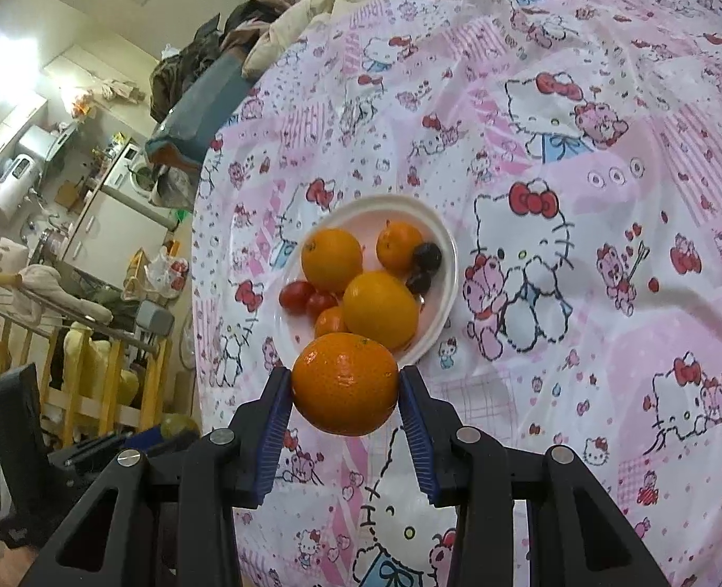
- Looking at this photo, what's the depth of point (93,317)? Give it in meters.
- Approximately 1.054 meters.
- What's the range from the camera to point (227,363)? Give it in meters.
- Approximately 0.349 meters.
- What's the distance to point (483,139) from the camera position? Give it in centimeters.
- Approximately 27.9 centimeters.
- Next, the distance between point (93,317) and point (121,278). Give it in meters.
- Approximately 1.120 meters.
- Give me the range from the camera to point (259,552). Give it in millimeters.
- Approximately 226 millimeters.
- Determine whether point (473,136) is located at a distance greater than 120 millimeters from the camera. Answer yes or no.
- Yes.
